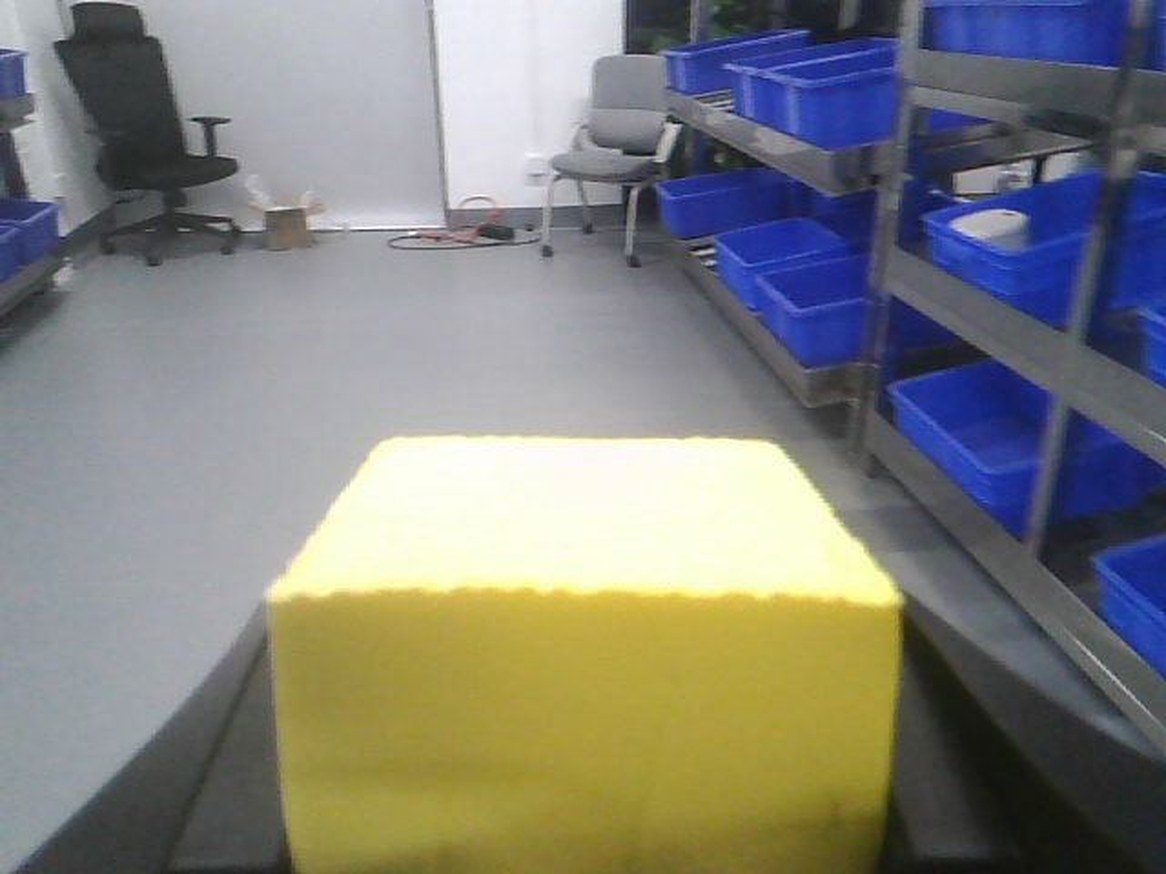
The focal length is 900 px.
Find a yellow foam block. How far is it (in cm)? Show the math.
Pixel: (565, 656)
Edges: (274, 655), (897, 655)
Span in the image = 897 - 274 = 623 px
True span ≈ 5.2 cm
Distance from the camera = focal length × true span / span in the image = 900 × 5.2 / 623 = 7.5 cm
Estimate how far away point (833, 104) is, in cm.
205.9
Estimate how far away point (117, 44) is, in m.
3.854
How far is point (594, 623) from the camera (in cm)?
7.4
